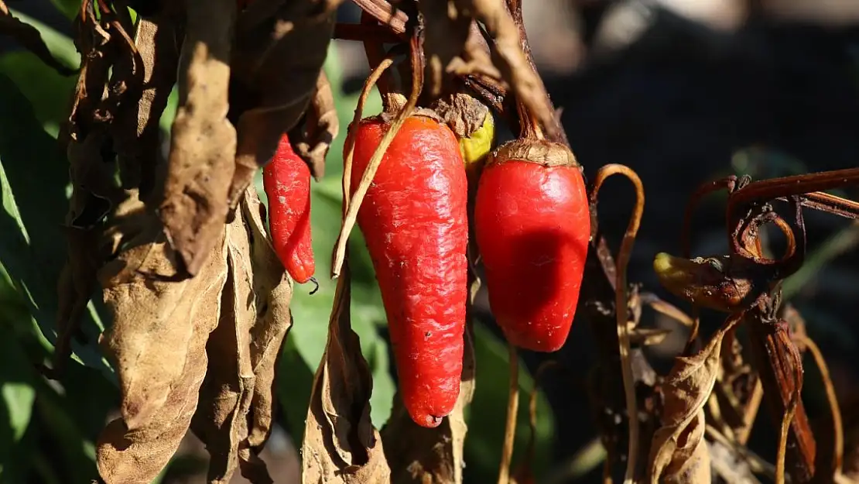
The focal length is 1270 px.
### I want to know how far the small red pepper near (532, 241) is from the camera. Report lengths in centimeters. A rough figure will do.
approximately 32 centimeters

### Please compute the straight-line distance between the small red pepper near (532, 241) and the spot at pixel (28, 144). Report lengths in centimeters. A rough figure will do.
approximately 16 centimeters

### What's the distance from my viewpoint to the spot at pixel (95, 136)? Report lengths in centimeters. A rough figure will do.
approximately 34 centimeters

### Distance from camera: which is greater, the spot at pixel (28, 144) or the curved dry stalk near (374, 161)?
the spot at pixel (28, 144)

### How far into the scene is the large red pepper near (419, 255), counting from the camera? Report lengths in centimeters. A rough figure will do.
approximately 32 centimeters

